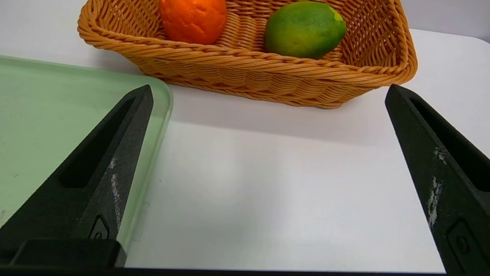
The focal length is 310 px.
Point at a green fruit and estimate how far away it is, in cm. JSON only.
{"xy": [305, 30], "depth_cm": 30.9}
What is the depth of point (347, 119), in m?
0.341
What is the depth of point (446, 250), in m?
0.086
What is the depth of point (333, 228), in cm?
26.3
